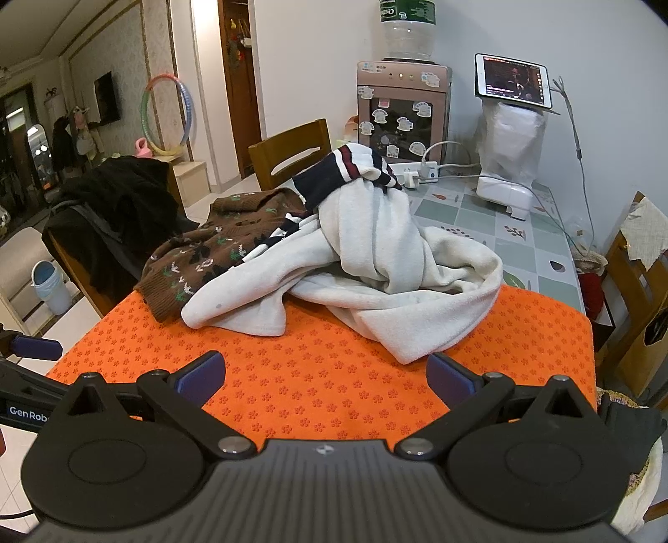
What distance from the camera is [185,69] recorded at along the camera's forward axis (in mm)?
2303

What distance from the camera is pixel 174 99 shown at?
8.524 feet

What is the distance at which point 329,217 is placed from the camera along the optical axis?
0.442 metres

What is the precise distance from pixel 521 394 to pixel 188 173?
3.151 metres

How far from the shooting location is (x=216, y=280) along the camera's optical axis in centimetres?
44.0

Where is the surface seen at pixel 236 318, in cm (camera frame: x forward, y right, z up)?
(43.9, -13.0, -6.5)

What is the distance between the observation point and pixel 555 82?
1.679 feet

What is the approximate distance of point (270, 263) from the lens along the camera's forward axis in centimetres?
42.0

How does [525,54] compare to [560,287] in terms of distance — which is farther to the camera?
[525,54]

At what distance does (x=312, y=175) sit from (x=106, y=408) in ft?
1.502

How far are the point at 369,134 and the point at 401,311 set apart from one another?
744mm

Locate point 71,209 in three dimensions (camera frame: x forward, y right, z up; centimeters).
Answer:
(58.8, -66.4, 17.0)

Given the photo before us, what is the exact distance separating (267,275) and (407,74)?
741 mm

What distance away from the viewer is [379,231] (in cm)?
40.2

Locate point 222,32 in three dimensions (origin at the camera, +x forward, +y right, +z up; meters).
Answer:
(2.278, -1.046, 2.468)

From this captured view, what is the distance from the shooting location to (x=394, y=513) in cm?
3.7

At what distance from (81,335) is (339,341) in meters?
1.848

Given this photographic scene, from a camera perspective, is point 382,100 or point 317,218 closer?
point 317,218

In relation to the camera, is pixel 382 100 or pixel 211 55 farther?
pixel 211 55

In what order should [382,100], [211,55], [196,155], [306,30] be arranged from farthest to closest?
[196,155] → [211,55] → [306,30] → [382,100]

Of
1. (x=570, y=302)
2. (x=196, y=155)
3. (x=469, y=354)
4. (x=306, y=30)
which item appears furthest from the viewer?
(x=196, y=155)

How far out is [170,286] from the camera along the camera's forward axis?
17.84 inches

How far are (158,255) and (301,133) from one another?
702mm
